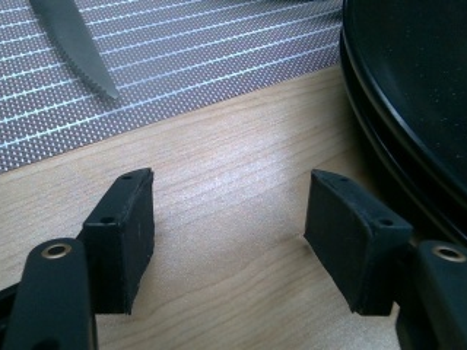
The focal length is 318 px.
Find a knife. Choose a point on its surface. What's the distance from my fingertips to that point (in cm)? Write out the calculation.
Where the fingertips would meet: at (229, 181), depth ≈ 11.2 cm
Knife: at (72, 44), depth ≈ 15.0 cm
Forward = object depth - fingertip depth = 15.0 - 11.2 = 3.8 cm
Right of the fingertips ≈ -7.1 cm
Down from the fingertips ≈ -6.4 cm
Distance = sqrt(forward^2 + right^2 + down^2) = sqrt(3.8^2 + (-7.1)^2 + (-6.4)^2) = 10.3 cm
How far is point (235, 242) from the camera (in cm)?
10.9
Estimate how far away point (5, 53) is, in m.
0.148
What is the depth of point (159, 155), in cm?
12.5
